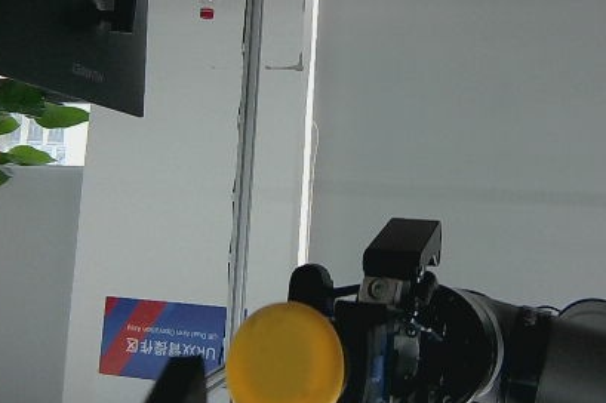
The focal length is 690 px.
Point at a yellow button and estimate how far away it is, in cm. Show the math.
Location: (286, 354)
Edge pixels: (225, 368), (343, 368)
Size in the image = 343 - 225 = 118 px
Actual size ≈ 6.3 cm
Depth = focal length · actual size / size in the image = 690 · 6.3 / 118 = 36.8 cm
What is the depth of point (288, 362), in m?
0.353
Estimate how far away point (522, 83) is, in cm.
253.9
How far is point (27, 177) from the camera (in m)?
2.842
